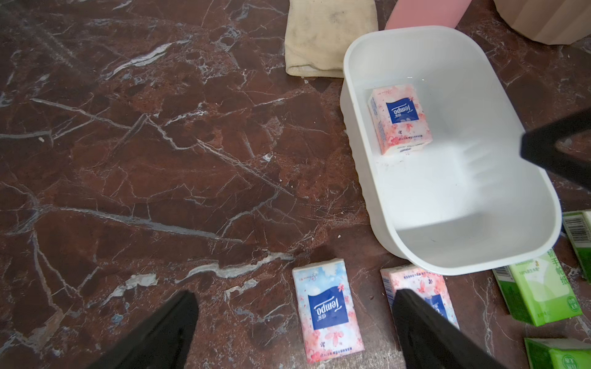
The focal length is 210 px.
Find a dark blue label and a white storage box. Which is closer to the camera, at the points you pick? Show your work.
Dark blue label: pixel (327, 304), depth ≈ 19.0 cm
White storage box: pixel (464, 206), depth ≈ 24.7 cm
Depths: 19.0 < 24.7
Closer: dark blue label
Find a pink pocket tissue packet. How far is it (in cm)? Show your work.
Position in the image: (397, 112)
Opposite edges: (390, 86), (408, 150)
Apparent span = √((408 − 390)² + (150 − 86)²) = 66 px
Actual span ≈ 7.7 cm
Depth = focal length × actual span / apparent span = 210 × 7.7 / 66 = 24.5 cm
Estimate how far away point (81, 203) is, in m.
0.236
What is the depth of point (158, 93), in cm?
27.8
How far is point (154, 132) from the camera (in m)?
0.262
